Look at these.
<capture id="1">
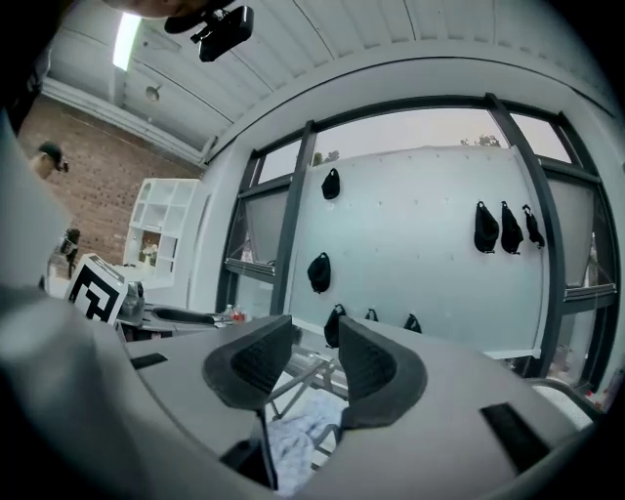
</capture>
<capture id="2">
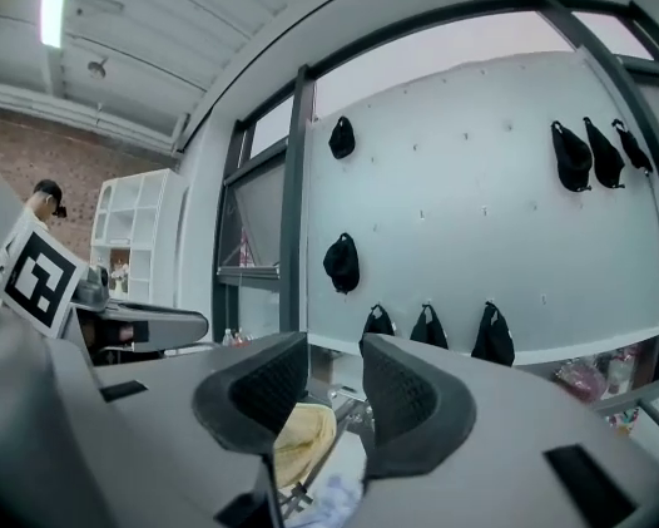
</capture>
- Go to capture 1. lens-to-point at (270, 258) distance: 4 feet
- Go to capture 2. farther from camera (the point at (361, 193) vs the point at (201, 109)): the point at (201, 109)
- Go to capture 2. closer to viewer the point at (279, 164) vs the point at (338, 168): the point at (338, 168)
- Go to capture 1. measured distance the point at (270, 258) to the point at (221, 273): 2 feet
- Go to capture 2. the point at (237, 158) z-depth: 5 feet
